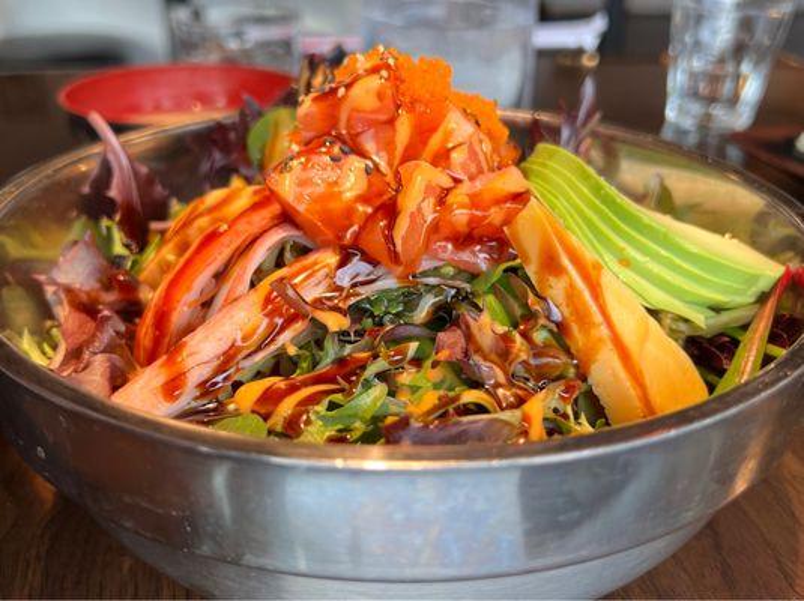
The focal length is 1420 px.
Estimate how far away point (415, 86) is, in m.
0.37
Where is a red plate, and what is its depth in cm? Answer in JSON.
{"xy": [170, 93], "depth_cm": 65.3}
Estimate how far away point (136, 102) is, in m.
0.64
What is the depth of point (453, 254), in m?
0.36
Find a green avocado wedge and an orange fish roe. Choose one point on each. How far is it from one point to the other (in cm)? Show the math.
Green avocado wedge: at (649, 241), depth ≈ 38.7 cm
Orange fish roe: at (432, 95), depth ≈ 36.8 cm
Gap across the image ≈ 7.0 cm
Depth gap = 38.7 - 36.8 = 1.9 cm
Distance = √(gap across the image² + depth gap²) = √(7.0² + 1.9²) = 7.3 cm
